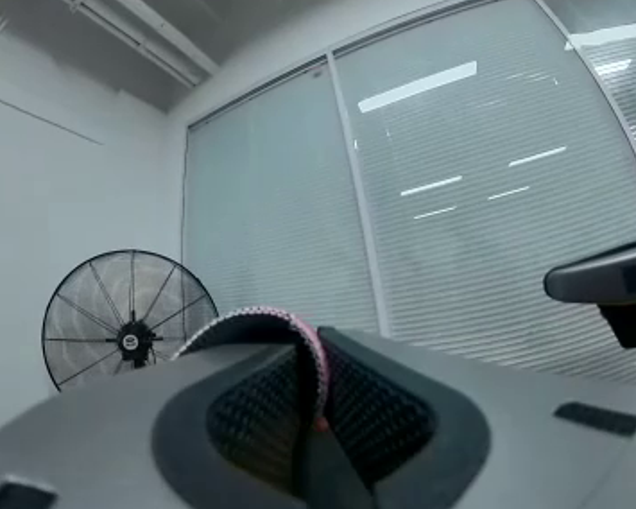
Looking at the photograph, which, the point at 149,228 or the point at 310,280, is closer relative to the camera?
the point at 310,280

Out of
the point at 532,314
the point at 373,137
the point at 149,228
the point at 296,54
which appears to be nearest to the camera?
the point at 532,314

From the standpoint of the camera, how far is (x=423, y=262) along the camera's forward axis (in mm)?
920

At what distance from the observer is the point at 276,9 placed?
1.300 meters

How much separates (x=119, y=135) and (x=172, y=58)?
59.7cm

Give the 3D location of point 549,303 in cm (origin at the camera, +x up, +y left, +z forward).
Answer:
(-18.5, -73.2, 73.1)

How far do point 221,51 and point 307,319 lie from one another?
1.819 meters

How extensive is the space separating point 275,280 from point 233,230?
1.118 ft

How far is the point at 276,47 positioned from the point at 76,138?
1.254 meters

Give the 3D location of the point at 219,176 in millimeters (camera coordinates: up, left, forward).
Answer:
(412, 535, 1358)

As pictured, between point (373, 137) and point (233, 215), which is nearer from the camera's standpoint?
point (373, 137)

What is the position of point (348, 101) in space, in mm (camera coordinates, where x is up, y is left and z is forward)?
(678, -143, 1074)

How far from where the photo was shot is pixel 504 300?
0.797m

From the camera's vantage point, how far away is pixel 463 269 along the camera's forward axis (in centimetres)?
86.2

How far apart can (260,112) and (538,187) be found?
130.7 cm

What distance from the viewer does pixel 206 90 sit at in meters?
1.477

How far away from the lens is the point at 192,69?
1.411 metres

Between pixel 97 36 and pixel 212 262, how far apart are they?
1.733 meters

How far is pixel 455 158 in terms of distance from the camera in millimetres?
883

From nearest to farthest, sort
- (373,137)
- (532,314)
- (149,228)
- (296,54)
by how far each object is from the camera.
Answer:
(532,314)
(373,137)
(296,54)
(149,228)

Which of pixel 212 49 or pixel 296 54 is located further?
pixel 212 49

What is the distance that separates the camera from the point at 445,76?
898 mm

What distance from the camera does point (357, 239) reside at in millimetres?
1030
